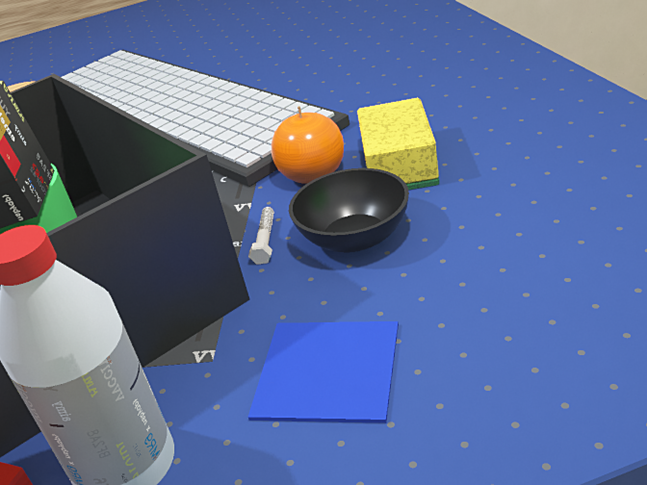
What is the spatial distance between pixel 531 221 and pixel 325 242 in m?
0.15

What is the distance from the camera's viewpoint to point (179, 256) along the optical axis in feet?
1.58

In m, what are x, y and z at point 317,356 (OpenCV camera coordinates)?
(-0.004, 0.072, 0.472)

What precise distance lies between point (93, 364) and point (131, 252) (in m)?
0.11

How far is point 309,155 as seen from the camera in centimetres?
61.7

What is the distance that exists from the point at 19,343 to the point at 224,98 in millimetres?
496

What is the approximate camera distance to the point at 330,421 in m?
0.43

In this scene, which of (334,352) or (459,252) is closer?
(334,352)

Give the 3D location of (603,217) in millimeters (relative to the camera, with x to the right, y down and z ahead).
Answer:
(200, -18, 542)

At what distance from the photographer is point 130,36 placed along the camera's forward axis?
3.594ft

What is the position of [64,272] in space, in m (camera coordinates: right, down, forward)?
(-0.124, 0.015, 0.356)

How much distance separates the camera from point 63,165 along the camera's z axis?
0.68 metres

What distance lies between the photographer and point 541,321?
46.8 centimetres

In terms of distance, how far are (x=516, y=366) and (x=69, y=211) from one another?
1.156 feet

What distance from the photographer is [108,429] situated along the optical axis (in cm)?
37.9

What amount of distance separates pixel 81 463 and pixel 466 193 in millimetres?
355

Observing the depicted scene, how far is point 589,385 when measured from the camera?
421 millimetres

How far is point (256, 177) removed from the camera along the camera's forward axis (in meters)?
0.67

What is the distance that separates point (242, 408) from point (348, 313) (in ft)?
0.33
